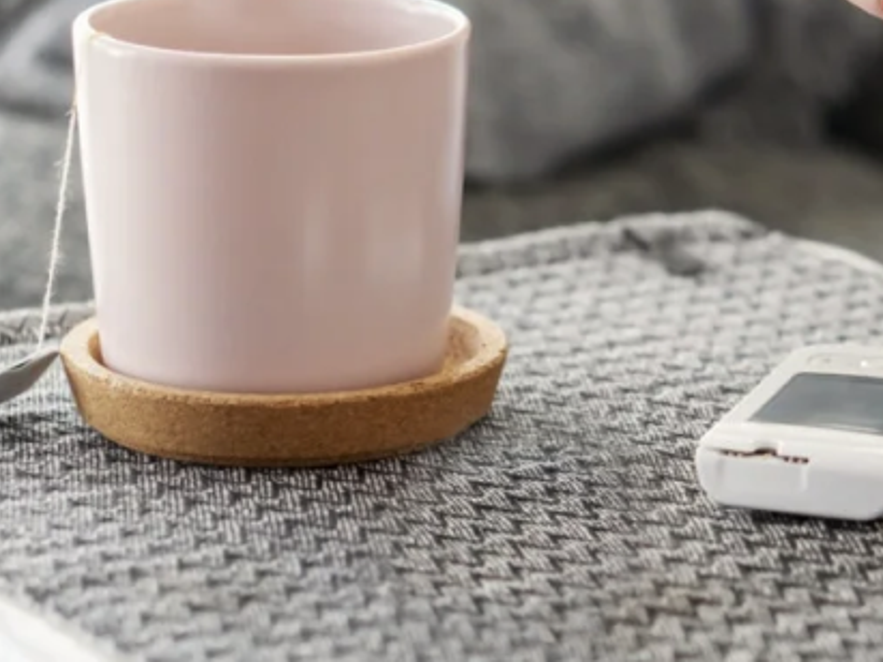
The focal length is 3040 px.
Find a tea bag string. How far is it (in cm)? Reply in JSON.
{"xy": [59, 224], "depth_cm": 65.6}
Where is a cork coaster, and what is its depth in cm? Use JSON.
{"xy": [288, 413], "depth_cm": 62.1}
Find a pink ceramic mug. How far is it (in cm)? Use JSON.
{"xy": [273, 185], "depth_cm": 62.0}
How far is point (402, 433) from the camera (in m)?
0.635
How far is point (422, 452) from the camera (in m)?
0.640
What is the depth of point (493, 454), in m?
0.641
